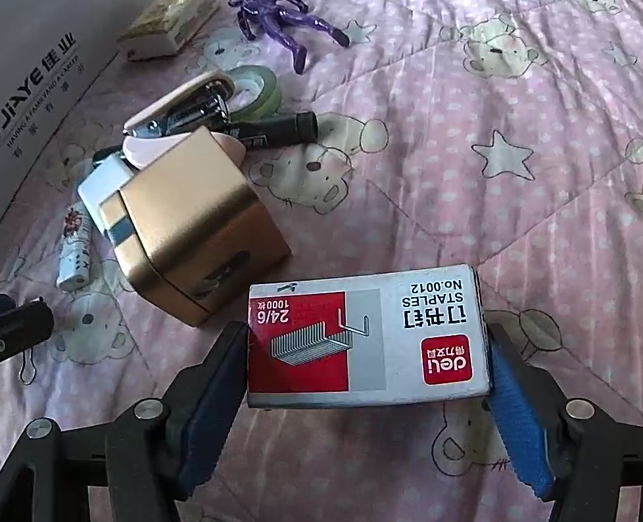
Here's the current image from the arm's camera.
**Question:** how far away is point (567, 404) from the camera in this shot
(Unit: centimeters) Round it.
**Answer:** It's about 7 centimeters away.

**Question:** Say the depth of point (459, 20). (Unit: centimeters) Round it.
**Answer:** It's about 21 centimeters away.

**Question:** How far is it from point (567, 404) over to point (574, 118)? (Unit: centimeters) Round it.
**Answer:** My estimate is 15 centimeters.

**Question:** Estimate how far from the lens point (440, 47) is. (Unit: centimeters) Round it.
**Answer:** About 20 centimeters.

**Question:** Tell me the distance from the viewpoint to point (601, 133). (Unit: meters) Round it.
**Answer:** It's 0.15 meters away.

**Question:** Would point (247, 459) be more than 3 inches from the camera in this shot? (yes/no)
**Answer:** yes

